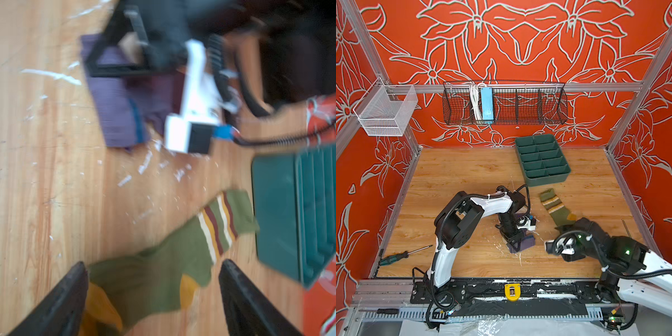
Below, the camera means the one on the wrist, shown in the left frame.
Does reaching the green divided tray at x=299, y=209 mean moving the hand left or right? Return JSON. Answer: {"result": "right"}
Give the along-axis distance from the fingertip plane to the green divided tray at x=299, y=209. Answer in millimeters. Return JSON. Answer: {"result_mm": 182}
